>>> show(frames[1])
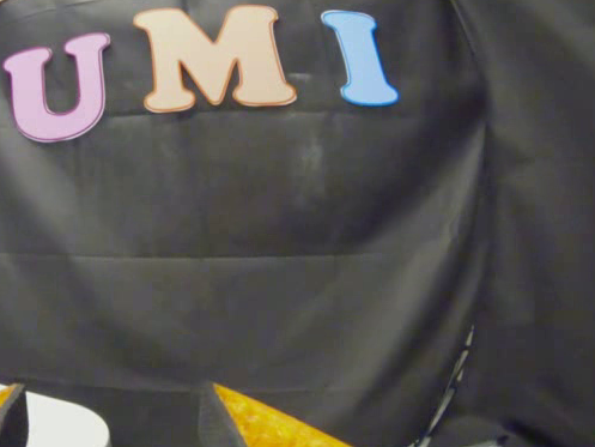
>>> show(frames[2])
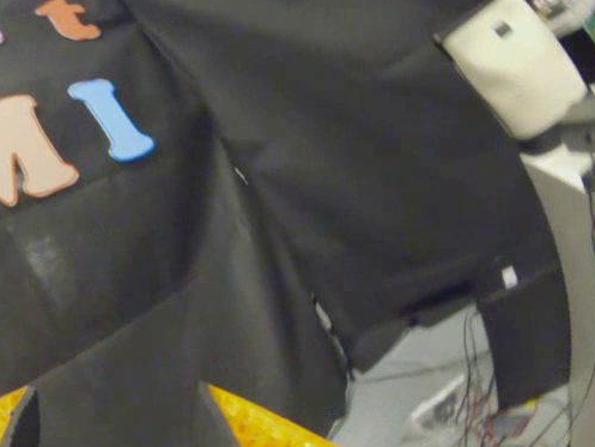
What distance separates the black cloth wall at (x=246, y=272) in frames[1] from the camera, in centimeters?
84.8 centimetres or so.
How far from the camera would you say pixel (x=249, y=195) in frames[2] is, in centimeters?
119.7 centimetres from the camera.
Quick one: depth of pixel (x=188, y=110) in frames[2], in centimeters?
Around 114.0 centimetres.
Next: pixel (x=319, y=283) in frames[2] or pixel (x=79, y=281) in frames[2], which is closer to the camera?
Pixel (x=79, y=281) in frames[2] is the nearer one.
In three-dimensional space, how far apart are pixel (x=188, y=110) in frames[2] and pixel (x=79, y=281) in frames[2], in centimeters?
~71.4 centimetres
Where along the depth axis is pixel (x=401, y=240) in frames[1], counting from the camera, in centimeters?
I'd say 91.6 centimetres.
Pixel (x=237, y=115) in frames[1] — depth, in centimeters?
Around 83.0 centimetres.
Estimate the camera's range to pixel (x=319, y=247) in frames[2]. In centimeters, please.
It's 128.8 centimetres away.
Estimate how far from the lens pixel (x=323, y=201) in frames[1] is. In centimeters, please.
Looks like 87.2 centimetres.
